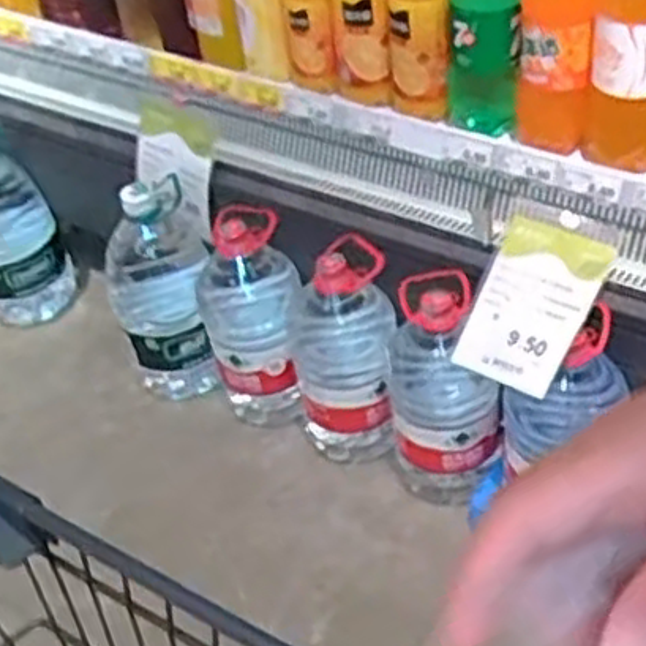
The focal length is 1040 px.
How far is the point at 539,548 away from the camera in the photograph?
0.955 feet

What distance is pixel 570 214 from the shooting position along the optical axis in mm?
1288

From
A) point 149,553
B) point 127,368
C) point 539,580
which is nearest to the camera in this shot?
point 539,580

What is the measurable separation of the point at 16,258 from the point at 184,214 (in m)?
0.404

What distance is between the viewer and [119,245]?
1.573 meters

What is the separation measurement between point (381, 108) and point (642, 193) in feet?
1.290

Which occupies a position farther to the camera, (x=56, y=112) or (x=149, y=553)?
(x=56, y=112)

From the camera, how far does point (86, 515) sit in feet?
4.703

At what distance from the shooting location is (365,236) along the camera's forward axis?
54.73 inches

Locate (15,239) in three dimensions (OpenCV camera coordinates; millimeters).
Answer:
(-526, -142, 1824)

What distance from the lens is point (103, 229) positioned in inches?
71.86

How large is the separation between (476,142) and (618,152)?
18.8 centimetres

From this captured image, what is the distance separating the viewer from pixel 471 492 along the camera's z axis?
1.406 m

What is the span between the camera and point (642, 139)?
50.74 inches

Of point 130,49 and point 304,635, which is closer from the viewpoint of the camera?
point 304,635

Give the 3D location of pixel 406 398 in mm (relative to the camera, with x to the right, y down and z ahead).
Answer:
(114, 103, 1408)

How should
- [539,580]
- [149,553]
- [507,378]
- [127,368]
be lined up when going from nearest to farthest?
[539,580] → [507,378] → [149,553] → [127,368]

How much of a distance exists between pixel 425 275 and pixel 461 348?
10.8 cm

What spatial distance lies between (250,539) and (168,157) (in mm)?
561

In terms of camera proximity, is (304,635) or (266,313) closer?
(304,635)

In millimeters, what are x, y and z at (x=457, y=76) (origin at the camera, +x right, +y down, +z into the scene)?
(174, -318, 1356)

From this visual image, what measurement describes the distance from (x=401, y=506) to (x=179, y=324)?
1.447ft

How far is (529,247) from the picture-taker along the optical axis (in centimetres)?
124.3
